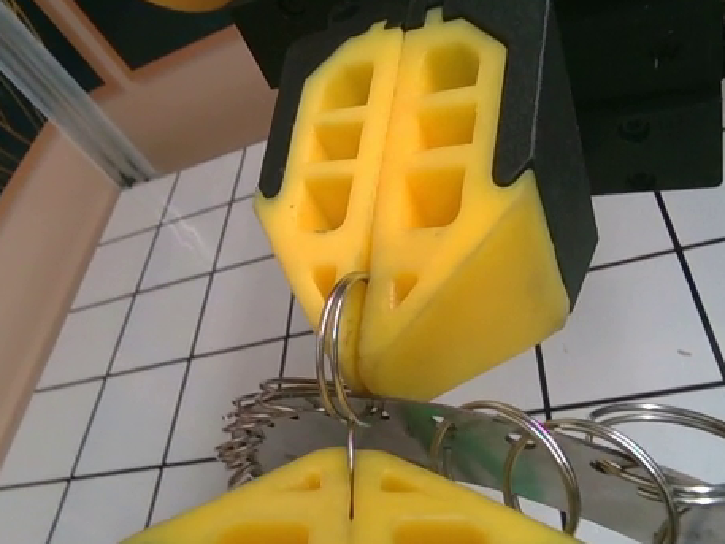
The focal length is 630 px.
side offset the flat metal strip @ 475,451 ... 2 centimetres to the right.
